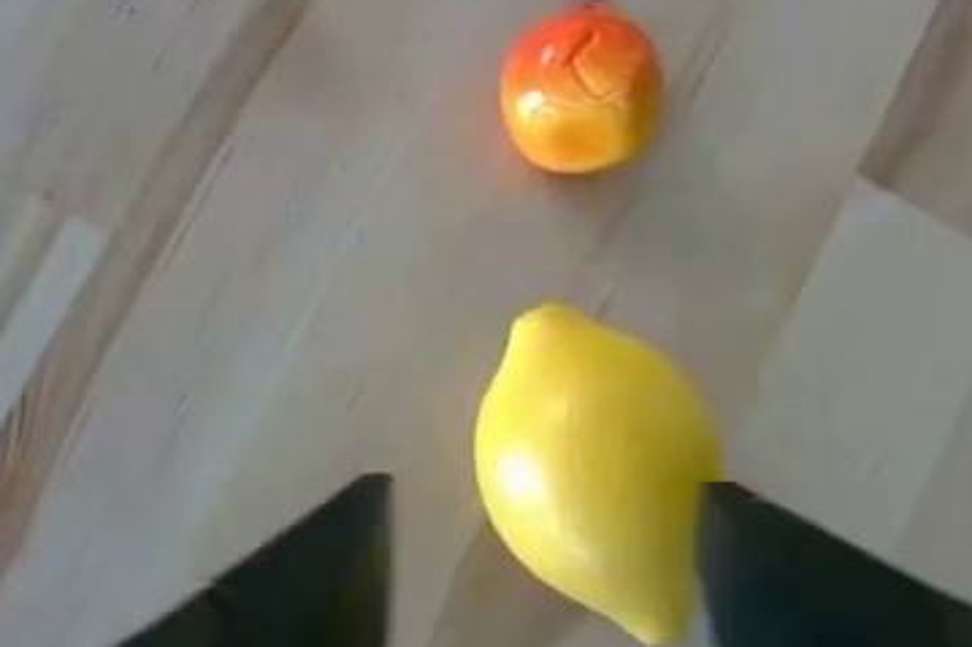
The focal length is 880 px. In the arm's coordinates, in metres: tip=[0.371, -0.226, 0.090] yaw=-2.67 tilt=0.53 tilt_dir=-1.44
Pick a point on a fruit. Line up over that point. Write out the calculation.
Fruit: pixel (583, 87)
Spot straight below the gripper: (442, 515)
Error right in the image: about 0.021 m
Error up in the image: about 0.078 m
Image right, in the arm's axes = (cos(yaw), sin(yaw)) = (cos(-2.67), sin(-2.67)) = (-0.891, -0.454)
Image up, in the arm's axes = (-sin(yaw), cos(yaw)) = (0.454, -0.891)
Move = error right * image right + error up * image up = 0.021 * (-0.891, -0.454) + 0.078 * (0.454, -0.891) = (0.017, -0.079) m
Goal = tip + move = (0.371, -0.226) + (0.017, -0.079) = (0.388, -0.305) m
Distance to move = sqrt(0.017^2 + (-0.079)^2) = 0.081 m
Lined up already (within 0.02 m)? 0.081 >= 0.02, so no
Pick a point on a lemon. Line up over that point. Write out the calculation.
Lemon: pixel (597, 442)
Spot straight below the gripper: (442, 515)
Error right in the image: about 0.019 m
Error up in the image: about 0.013 m
Image right, in the arm's axes = (cos(yaw), sin(yaw)) = (cos(-2.67), sin(-2.67)) = (-0.891, -0.454)
Image up, in the arm's axes = (-sin(yaw), cos(yaw)) = (0.454, -0.891)
Move = error right * image right + error up * image up = 0.019 * (-0.891, -0.454) + 0.013 * (0.454, -0.891) = (-0.011, -0.020) m
Goal = tip + move = (0.371, -0.226) + (-0.011, -0.020) = (0.360, -0.246) m
Distance to move = sqrt((-0.011)^2 + (-0.020)^2) = 0.023 m
Lined up already (within 0.02 m)? 0.023 >= 0.02, so no
